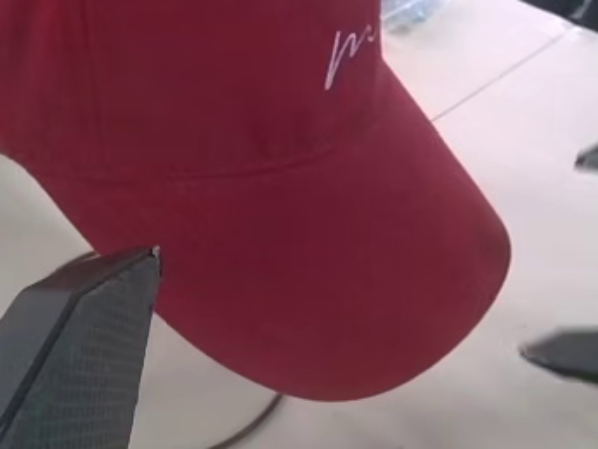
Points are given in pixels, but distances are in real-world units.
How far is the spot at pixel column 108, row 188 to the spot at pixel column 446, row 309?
10.4 centimeters

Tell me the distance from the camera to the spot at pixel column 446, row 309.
20.7 centimeters

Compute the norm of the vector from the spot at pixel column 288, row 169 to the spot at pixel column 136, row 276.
9.6 centimeters

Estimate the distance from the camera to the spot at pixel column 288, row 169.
18.5 centimeters

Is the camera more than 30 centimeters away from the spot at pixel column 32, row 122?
No

